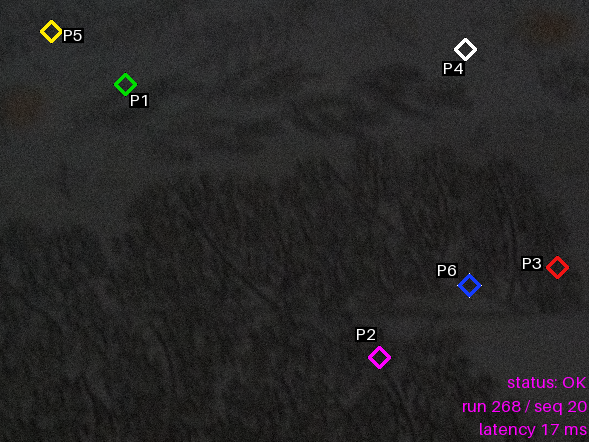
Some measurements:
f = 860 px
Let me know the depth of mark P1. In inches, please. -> Approximately 9.7 in
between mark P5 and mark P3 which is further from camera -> Mark P5
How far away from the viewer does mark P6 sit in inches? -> Approximately 7.2 in
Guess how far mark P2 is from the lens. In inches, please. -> Approximately 6.9 in
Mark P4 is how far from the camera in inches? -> Approximately 9.1 in
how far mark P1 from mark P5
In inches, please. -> Approximately 1.5 in
